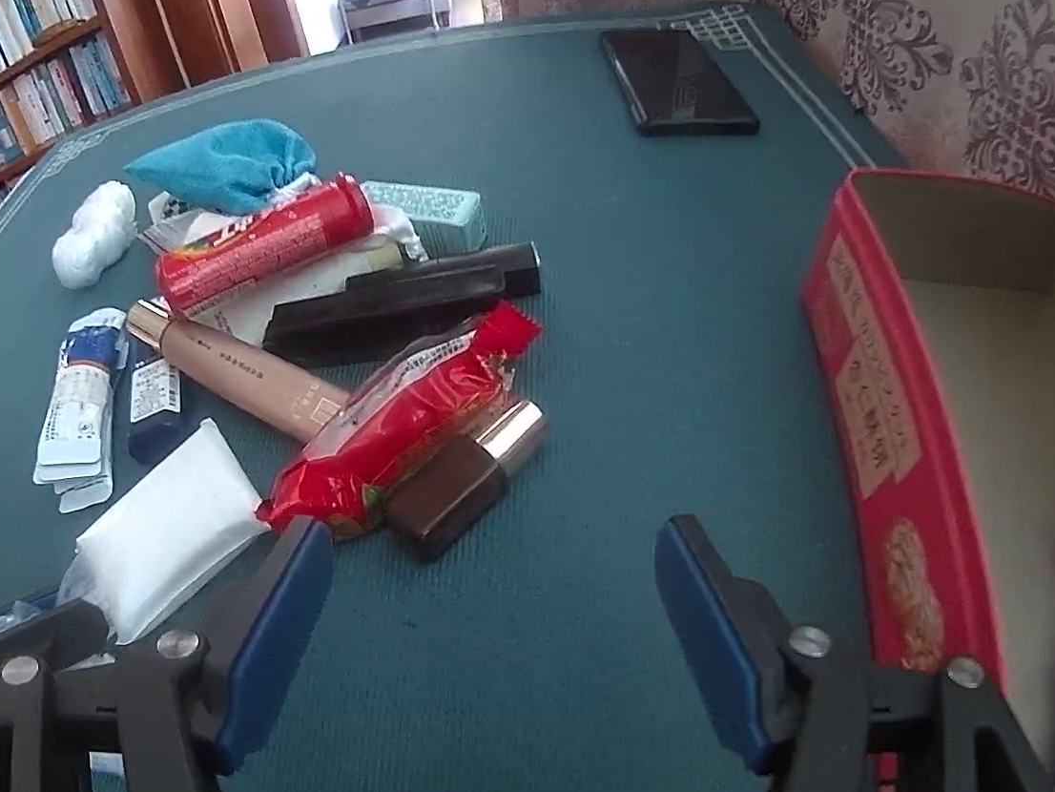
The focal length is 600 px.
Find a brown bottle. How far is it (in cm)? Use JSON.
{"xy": [283, 395], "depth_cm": 21.4}
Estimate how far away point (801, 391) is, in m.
0.199
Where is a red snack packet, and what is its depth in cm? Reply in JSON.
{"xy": [432, 390], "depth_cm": 19.0}
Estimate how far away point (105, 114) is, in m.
1.141
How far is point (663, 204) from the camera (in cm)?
27.4
